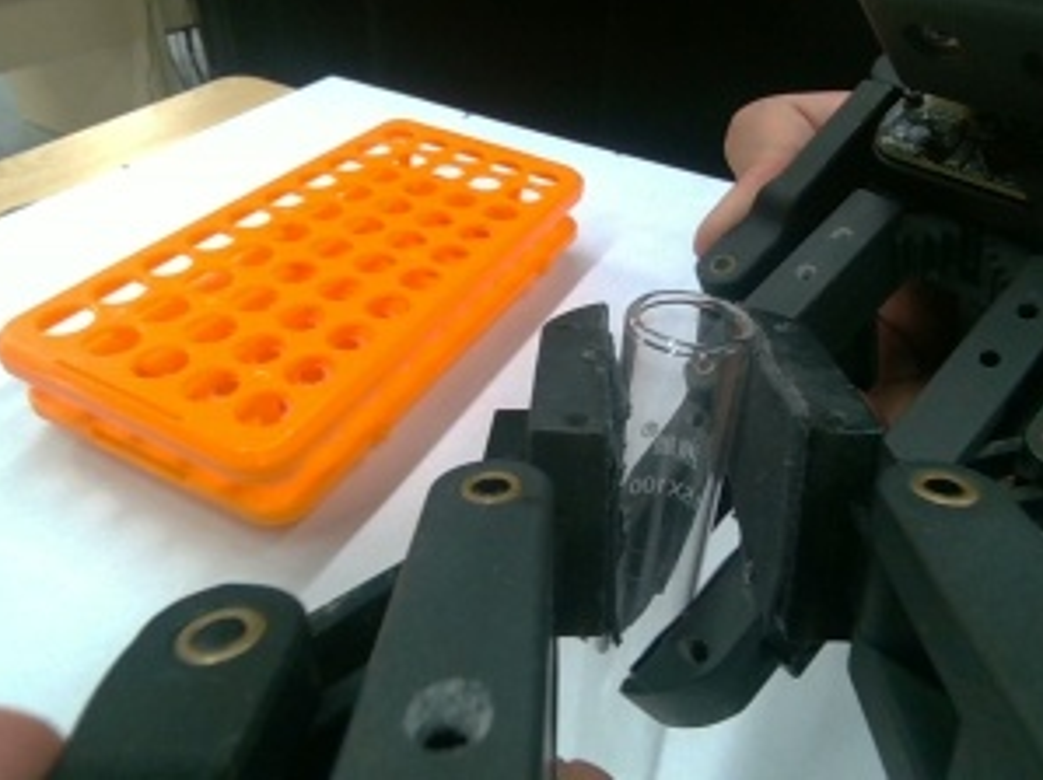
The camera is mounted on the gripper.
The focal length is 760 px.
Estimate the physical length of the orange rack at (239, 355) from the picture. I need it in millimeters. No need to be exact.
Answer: 237 millimeters
